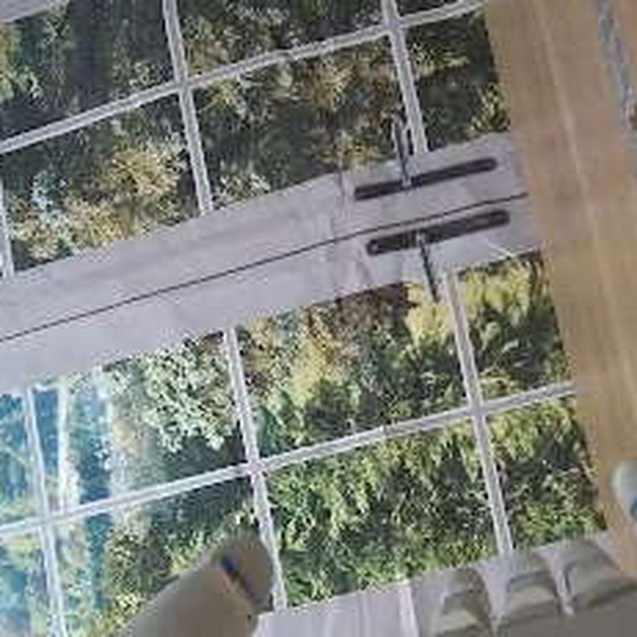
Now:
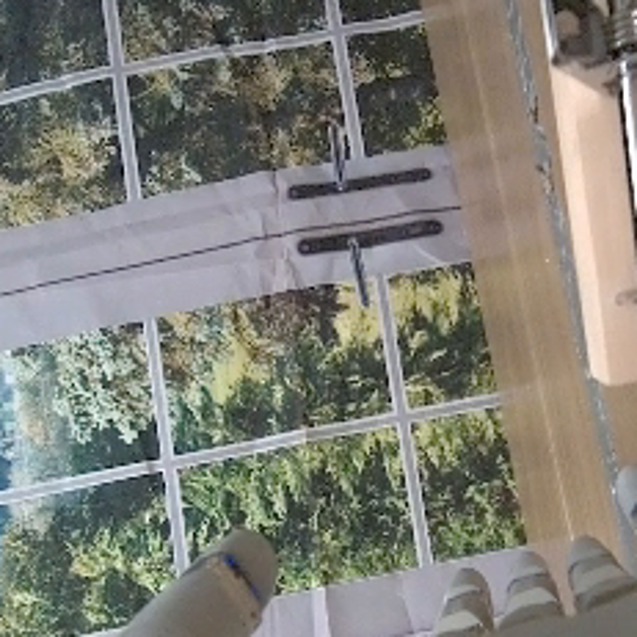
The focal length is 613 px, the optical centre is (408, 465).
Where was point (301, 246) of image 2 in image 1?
[371, 247]
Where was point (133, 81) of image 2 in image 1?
[198, 94]
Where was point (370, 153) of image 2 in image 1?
[433, 146]
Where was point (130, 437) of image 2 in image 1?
[217, 443]
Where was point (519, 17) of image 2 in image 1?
[615, 24]
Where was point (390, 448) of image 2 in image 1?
[466, 441]
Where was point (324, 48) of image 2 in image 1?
[382, 43]
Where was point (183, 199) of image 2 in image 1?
[253, 208]
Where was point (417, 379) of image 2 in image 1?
[491, 371]
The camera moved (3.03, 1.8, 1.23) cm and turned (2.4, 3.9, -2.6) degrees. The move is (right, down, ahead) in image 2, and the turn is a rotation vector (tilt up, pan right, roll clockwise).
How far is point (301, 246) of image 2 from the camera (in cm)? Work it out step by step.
Same point in image 1: (371, 247)
Lens distortion: small, but non-square pixels can throw off triangulation
Estimated depth: about 53.2 cm
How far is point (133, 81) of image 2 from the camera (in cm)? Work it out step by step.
Same point in image 1: (198, 94)
Lens distortion: small, but non-square pixels can throw off triangulation
Estimated depth: about 55.6 cm
